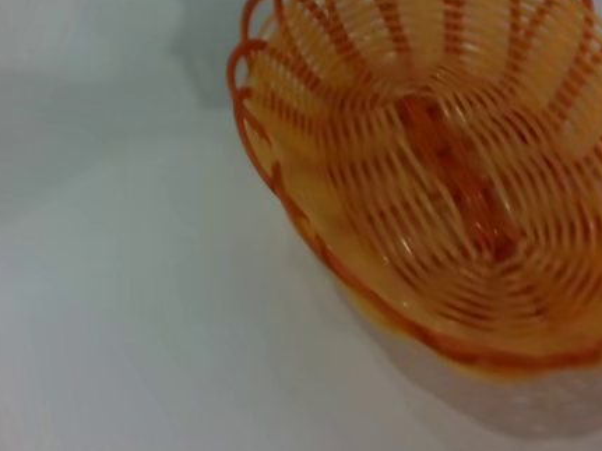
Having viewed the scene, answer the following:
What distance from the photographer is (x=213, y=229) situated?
31.0 cm

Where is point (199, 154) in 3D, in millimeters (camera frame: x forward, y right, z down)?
(333, -40, -28)

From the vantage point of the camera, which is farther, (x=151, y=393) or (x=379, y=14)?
(x=379, y=14)

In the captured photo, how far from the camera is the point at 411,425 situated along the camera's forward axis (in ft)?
0.848

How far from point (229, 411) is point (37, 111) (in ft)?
0.541

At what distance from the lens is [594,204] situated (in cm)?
28.8

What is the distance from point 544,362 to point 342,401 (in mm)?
62

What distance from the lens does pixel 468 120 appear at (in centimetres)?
31.5

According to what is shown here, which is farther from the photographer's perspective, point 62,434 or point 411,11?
point 411,11

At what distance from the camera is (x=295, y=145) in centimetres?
30.4

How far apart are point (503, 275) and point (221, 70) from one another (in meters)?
0.154

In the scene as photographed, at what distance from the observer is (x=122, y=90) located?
0.359 metres

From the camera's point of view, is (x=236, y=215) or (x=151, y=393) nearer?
(x=151, y=393)

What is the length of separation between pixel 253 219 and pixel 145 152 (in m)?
0.057

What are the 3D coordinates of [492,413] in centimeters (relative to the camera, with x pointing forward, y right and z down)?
(25.9, 5.8, 5.7)

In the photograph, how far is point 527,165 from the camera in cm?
30.2

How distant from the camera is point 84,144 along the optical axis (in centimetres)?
34.1

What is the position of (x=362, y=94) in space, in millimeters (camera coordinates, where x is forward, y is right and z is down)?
(324, 24, -50)

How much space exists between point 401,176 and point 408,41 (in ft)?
0.196

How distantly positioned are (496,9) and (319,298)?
5.12 inches

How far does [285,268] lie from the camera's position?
0.297 m
